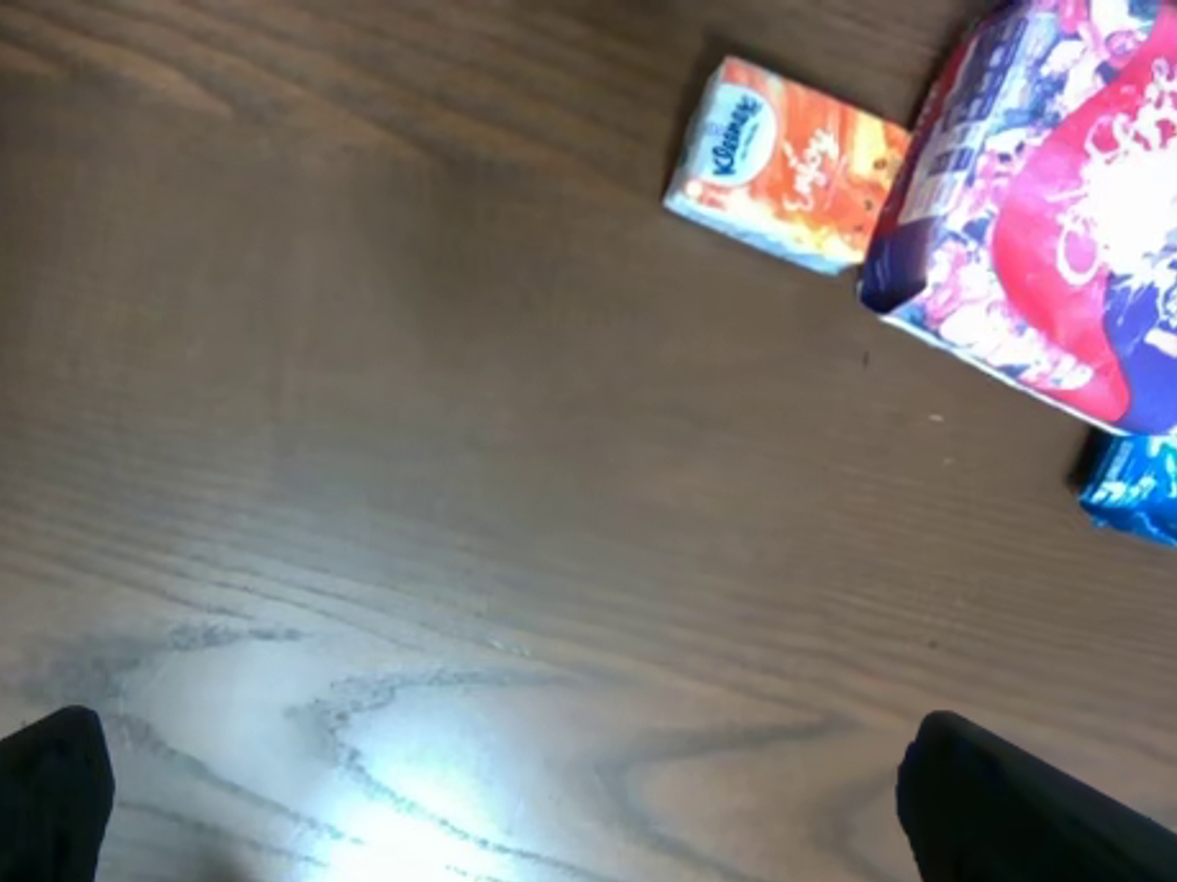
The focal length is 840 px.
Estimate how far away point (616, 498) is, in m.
0.325
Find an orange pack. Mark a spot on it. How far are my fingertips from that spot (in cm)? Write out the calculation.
Where the fingertips would meet: at (493, 758), depth ~ 9.5 cm
Orange pack: at (788, 167), depth ~ 29.3 cm
Forward = object depth - fingertip depth = 29.3 - 9.5 = 19.8 cm
Right of the fingertips ~ 10.2 cm
Down from the fingertips ~ -13.8 cm
Straight-line distance = sqrt(forward**2 + right**2 + down**2) = sqrt(19.8**2 + 10.2**2 + (-13.8)**2) = 26.2 cm
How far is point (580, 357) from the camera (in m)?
0.321
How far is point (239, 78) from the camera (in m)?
0.305
